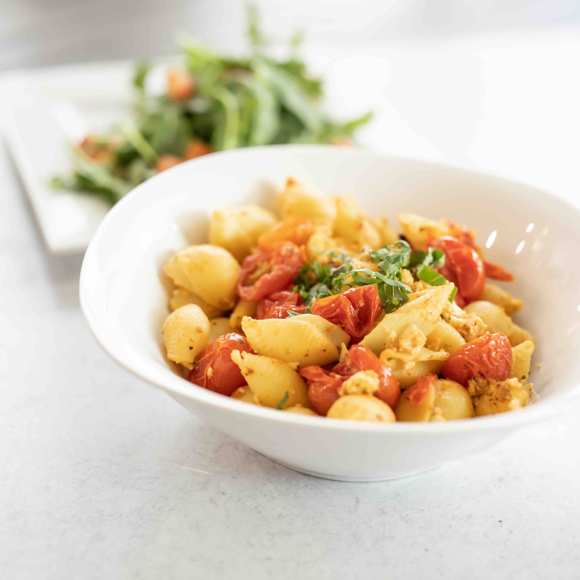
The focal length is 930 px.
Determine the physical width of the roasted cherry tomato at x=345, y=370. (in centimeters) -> Something like 2.8 centimeters.
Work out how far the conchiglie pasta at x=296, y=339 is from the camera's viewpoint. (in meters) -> 0.314 meters, roughly.
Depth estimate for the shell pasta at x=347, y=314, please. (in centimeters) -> Around 32.0 centimeters.
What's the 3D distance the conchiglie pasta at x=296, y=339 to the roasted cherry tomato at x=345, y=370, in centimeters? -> approx 2.1 centimeters
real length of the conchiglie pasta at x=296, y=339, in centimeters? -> Maybe 3.5 centimeters.
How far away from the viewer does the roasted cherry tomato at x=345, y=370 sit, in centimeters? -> Somewhere near 30.5 centimeters.
